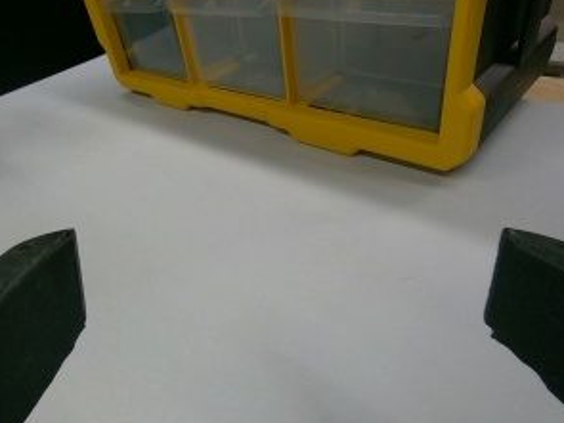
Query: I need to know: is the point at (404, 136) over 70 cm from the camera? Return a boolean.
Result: false
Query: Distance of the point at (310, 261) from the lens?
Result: 22 cm
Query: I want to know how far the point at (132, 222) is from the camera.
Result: 27 cm
